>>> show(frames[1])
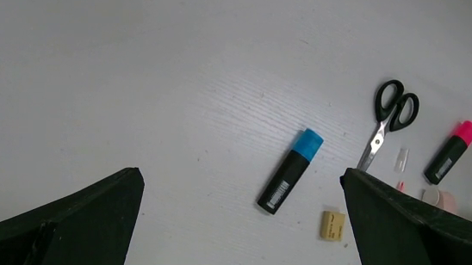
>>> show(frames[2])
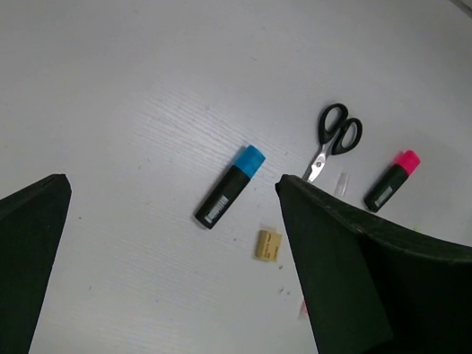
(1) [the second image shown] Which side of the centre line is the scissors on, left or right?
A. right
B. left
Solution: A
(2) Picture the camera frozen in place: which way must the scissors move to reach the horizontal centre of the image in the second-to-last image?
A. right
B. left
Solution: B
